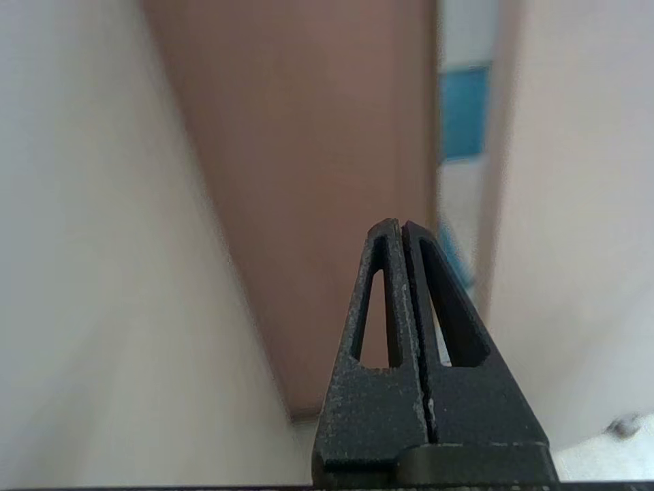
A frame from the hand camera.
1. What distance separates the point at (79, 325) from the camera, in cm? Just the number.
30.1
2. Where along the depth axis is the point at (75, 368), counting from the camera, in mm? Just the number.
288
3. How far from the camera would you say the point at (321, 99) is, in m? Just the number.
0.641
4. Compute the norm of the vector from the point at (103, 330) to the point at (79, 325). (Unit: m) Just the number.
0.027
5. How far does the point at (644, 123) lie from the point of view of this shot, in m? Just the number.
0.486
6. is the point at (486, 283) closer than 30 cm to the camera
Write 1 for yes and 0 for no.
0
